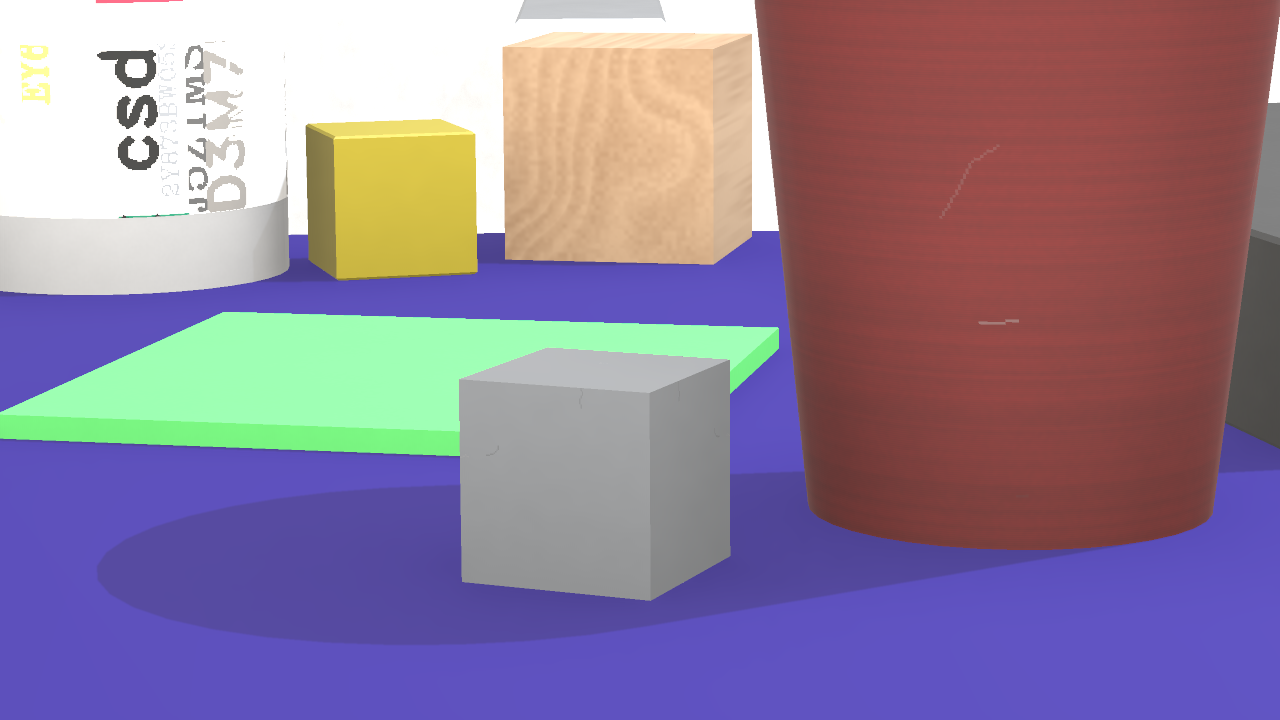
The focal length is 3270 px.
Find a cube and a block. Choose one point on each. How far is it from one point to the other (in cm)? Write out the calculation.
Cube: pixel (627, 147), depth ≈ 67.2 cm
Block: pixel (391, 199), depth ≈ 65.3 cm
Offset across the image ≈ 4.9 cm
Depth offset = 67.2 − 65.3 = 1.9 cm
Distance = √(offset across the image² + depth offset²) = √(4.9² + 1.9²) = 5.3 cm
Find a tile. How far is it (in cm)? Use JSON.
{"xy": [332, 379], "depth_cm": 52.0}
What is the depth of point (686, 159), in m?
0.670
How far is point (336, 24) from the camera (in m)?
3.610
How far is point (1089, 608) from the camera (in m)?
0.386
